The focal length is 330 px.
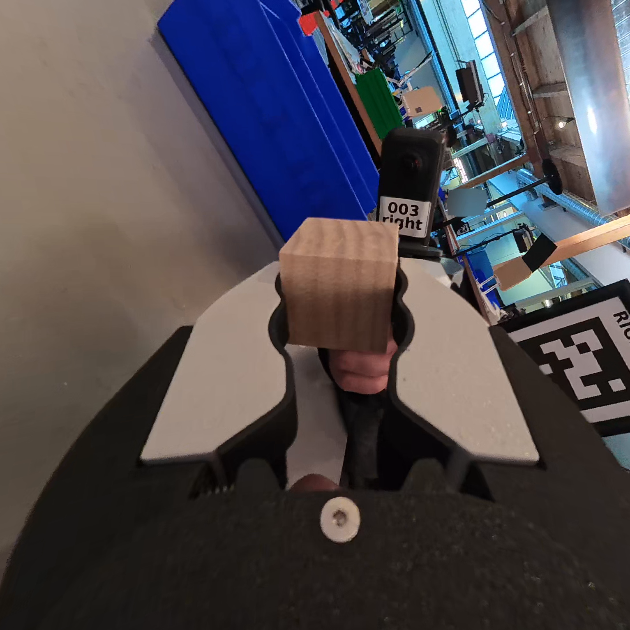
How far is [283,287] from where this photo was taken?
0.374 feet

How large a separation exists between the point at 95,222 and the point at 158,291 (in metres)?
0.052

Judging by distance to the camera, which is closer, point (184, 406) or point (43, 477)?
point (184, 406)

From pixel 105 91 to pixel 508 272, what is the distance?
8.801 feet

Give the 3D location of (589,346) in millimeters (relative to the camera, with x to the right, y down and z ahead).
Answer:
(522, 58, 585)

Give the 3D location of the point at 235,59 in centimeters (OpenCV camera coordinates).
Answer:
(-7.3, -24.1, 30.1)

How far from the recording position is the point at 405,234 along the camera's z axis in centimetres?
25.6

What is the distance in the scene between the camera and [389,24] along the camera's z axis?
2.863 metres

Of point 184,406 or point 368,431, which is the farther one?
point 368,431

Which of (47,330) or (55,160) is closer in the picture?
(47,330)

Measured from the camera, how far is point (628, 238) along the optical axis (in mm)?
3706

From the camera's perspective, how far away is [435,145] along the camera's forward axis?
0.698 feet

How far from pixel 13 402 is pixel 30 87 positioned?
0.582 feet

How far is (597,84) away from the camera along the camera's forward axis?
2857mm

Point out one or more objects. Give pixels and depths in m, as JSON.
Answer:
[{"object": "cube", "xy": [336, 285], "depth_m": 0.110}, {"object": "table", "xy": [57, 151], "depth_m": 0.198}]

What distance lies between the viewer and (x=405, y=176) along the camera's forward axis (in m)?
0.232

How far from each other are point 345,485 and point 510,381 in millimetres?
327

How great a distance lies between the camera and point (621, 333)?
1.827 ft
